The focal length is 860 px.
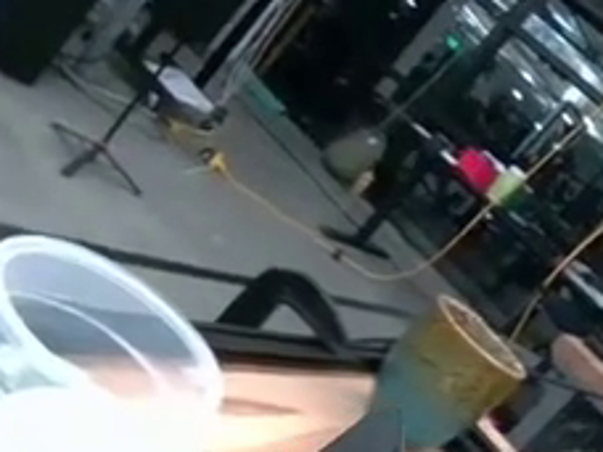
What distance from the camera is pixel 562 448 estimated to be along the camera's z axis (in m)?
2.164

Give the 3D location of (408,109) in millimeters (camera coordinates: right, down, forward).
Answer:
(603, -635, 4741)

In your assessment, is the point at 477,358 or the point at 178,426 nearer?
the point at 178,426

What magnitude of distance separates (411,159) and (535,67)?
0.831 m

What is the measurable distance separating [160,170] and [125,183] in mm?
387

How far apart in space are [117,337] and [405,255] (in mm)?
4264

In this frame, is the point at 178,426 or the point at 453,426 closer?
the point at 178,426

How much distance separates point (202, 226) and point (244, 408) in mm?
2974

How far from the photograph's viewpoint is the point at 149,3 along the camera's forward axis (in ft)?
13.639

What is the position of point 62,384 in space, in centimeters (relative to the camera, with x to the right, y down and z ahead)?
(-8.0, 5.5, 30.6)

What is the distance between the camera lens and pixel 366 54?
4.912m

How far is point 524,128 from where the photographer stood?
438.2 centimetres

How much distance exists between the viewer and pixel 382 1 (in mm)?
4907

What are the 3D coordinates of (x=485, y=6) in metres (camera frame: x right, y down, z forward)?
(0.995, -1.175, 4.594)

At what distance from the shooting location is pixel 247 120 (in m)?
5.180

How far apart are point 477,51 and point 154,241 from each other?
2.303 m

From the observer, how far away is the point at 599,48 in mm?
4262

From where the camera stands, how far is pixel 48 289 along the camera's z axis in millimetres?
386

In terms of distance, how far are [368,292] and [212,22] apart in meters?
1.438

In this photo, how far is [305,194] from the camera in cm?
485.4
